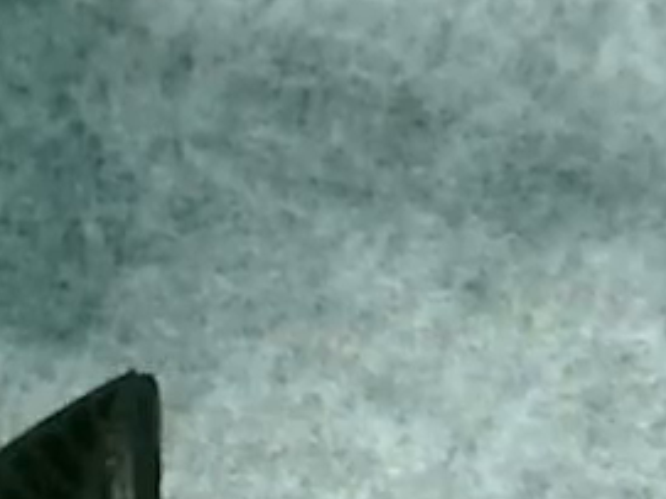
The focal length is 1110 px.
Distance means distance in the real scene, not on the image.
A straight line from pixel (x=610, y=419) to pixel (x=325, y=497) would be 35mm long.
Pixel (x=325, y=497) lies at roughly 136mm from the camera.
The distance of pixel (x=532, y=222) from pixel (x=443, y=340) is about 17mm.
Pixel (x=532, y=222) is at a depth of 127mm.
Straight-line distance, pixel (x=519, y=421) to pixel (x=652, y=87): 42mm.
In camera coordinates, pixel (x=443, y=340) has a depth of 131mm.
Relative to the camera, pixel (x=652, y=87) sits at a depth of 123mm.
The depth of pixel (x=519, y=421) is 135mm.
